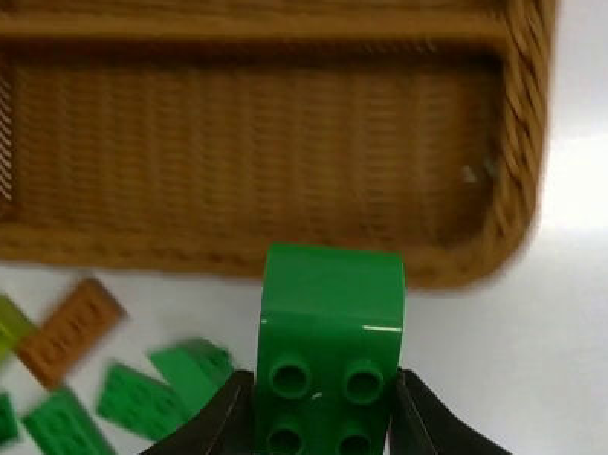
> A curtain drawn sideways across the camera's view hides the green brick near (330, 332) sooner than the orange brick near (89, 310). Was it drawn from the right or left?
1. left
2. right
2. right
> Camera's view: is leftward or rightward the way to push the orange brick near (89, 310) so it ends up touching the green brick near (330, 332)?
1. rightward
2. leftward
1. rightward
